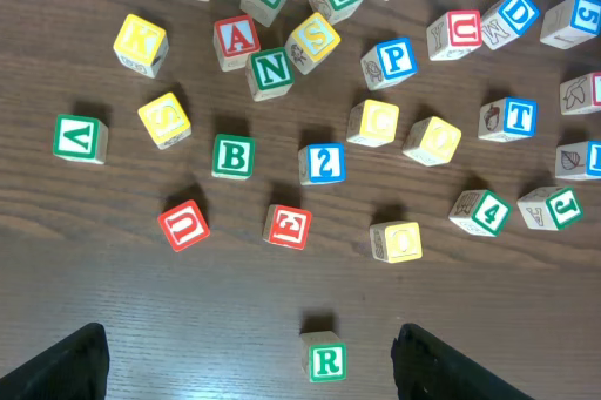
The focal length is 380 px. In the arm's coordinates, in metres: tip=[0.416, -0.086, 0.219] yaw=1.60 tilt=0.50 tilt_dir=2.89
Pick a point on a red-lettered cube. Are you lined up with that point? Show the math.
Red-lettered cube: at (181, 222)
Spot straight below the gripper: (206, 257)
Gap right in the picture ~ -0.021 m
Gap up in the picture ~ 0.030 m
Picture right, in the arm's axes = (cos(yaw), sin(yaw)) = (cos(1.60), sin(1.60)) = (-0.029, 1.000)
Picture up, in the arm's axes = (-sin(yaw), cos(yaw)) = (-1.000, -0.029)
Move = gap right * picture right + gap up * picture up = -0.021 * (-0.029, 1.000) + 0.030 * (-1.000, -0.029) = (-0.029, -0.022) m
New position = tip + move = (0.416, -0.086) + (-0.029, -0.022) = (0.387, -0.108) m
Distance to move = sqrt((-0.029)**2 + (-0.022)**2) = 0.036 m
Lined up (within 0.02 m)? 0.036 >= 0.02, so no
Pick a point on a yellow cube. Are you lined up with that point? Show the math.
Yellow cube: at (163, 116)
Spot straight below the gripper: (206, 257)
Gap right in the picture ~ -0.035 m
Gap up in the picture ~ 0.108 m
Picture right, in the arm's axes = (cos(yaw), sin(yaw)) = (cos(1.60), sin(1.60)) = (-0.029, 1.000)
Picture up, in the arm's axes = (-sin(yaw), cos(yaw)) = (-1.000, -0.029)
Move = gap right * picture right + gap up * picture up = -0.035 * (-0.029, 1.000) + 0.108 * (-1.000, -0.029) = (-0.107, -0.038) m
New position = tip + move = (0.416, -0.086) + (-0.107, -0.038) = (0.309, -0.124) m
Distance to move = sqrt((-0.107)**2 + (-0.038)**2) = 0.114 m
Lined up (within 0.02 m)? 0.114 >= 0.02, so no
